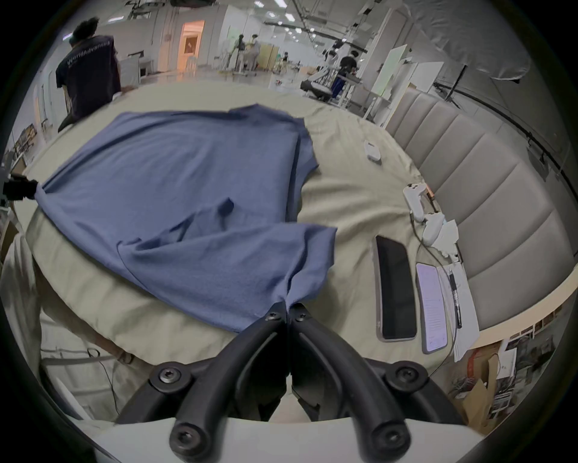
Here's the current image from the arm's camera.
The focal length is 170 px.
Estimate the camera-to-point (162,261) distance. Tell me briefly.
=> Point (162,261) sits about 5.6 inches away.
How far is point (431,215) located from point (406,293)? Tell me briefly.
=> Around 9.9 inches.
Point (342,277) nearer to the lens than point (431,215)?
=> yes
